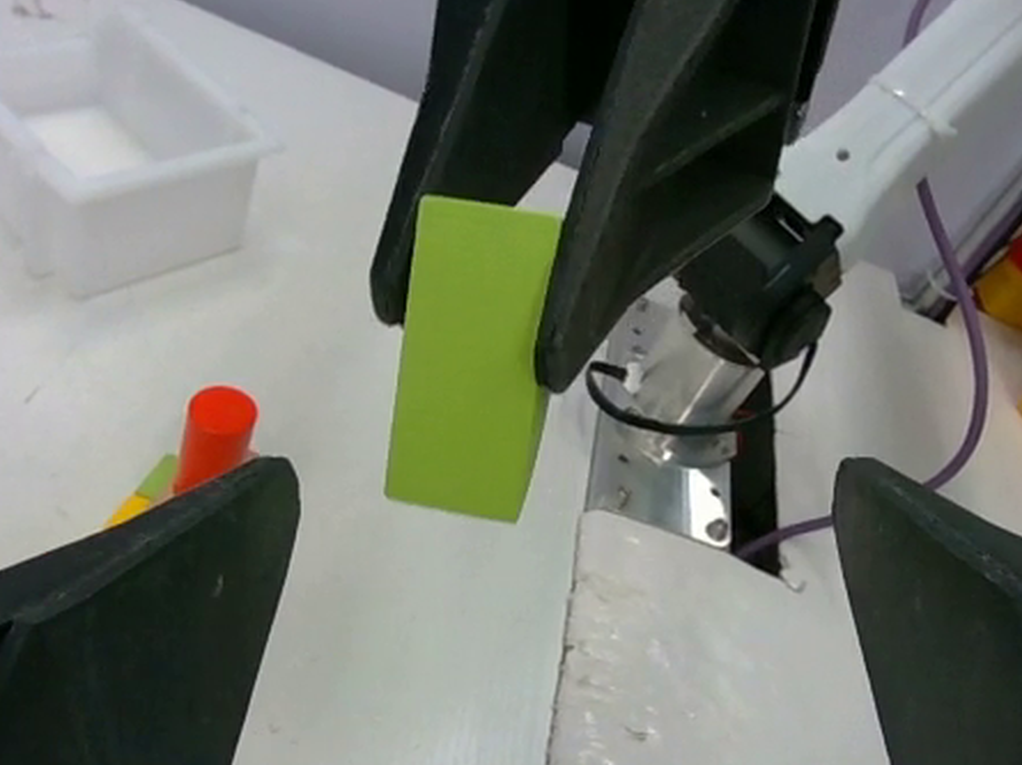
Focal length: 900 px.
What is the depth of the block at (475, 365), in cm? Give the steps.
Real size ≈ 5.3 cm
Endpoints: (458, 510), (495, 204)
Apparent size = √((495 − 458)² + (510 − 204)²) = 308 px
Depth = focal length × real size ÷ apparent size = 900 × 5.3 ÷ 308 = 15.5 cm
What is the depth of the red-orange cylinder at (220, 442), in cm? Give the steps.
Real size ≈ 2.2 cm
Endpoints: (185, 436), (248, 448)
Apparent size = √((248 − 185)² + (448 − 436)²) = 64 px
Depth = focal length × real size ÷ apparent size = 900 × 2.2 ÷ 64 = 30.9 cm
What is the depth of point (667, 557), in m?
0.490
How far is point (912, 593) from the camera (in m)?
0.114
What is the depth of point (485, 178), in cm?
17.8
